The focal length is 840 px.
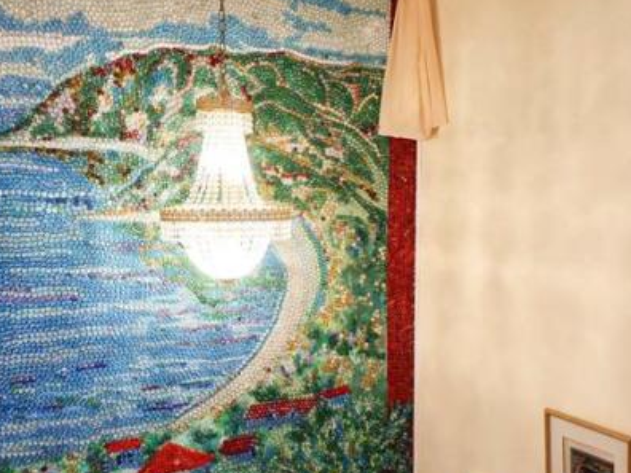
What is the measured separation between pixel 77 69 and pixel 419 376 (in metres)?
1.51

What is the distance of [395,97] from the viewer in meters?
2.75

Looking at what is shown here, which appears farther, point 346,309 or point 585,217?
point 346,309

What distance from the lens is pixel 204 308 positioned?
2579 millimetres

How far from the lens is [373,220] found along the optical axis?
2.86 meters

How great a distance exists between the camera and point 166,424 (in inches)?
100

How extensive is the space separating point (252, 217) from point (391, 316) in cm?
115

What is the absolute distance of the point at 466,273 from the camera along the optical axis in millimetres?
2715

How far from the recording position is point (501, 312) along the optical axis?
8.38 feet

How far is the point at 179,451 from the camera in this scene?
257 centimetres

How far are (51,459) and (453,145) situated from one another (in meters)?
1.55

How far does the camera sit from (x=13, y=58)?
2.32m

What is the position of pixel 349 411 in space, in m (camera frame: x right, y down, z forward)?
(0.12, 0.61, 2.85)

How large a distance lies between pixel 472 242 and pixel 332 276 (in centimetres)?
48

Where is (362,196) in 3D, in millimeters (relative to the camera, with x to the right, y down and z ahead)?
(165, -130, 2832)

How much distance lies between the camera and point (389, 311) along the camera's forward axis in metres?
2.92

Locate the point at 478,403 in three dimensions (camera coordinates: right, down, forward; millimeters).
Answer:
(537, 548, 2673)

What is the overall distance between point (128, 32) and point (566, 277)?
1.40 meters

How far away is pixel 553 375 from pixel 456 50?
109 cm

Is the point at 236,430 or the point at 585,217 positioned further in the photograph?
the point at 236,430
